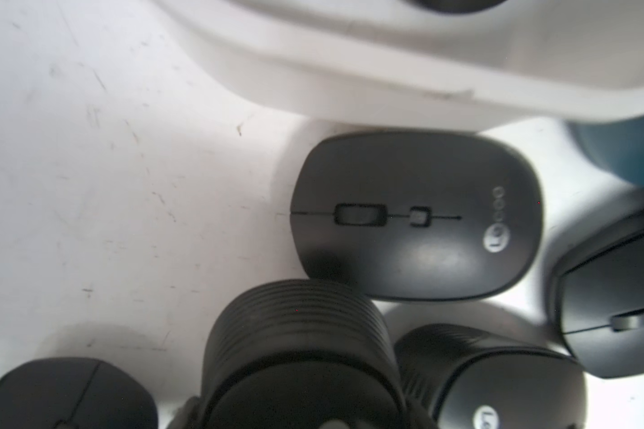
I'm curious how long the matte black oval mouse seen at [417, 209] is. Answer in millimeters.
86
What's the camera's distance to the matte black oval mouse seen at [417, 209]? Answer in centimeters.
10.0
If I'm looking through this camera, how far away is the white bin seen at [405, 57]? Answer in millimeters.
58
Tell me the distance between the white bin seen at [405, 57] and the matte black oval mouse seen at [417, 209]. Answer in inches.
2.0
